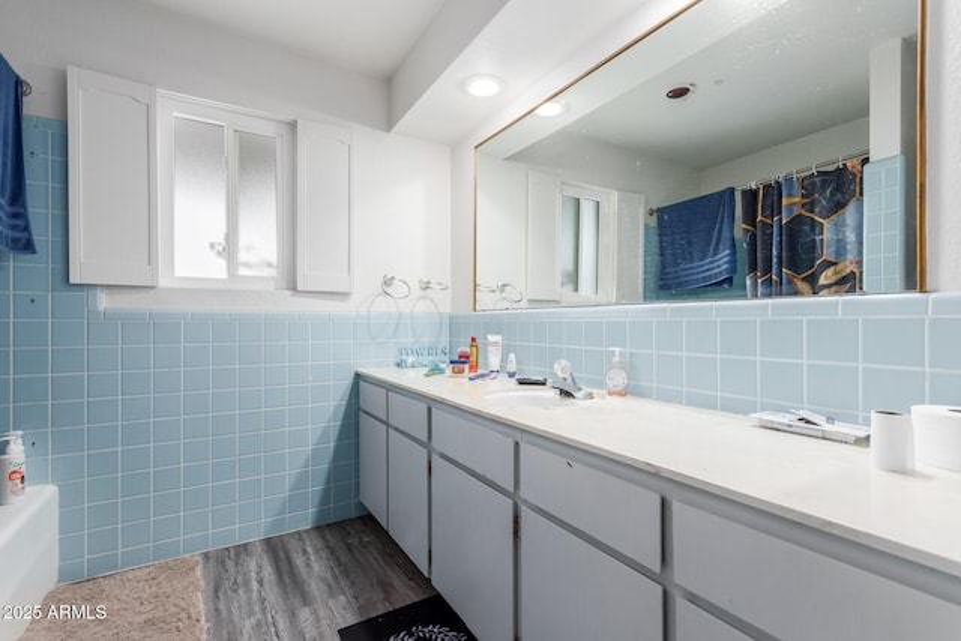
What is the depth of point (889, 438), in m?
0.776
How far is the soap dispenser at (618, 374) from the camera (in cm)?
161.0
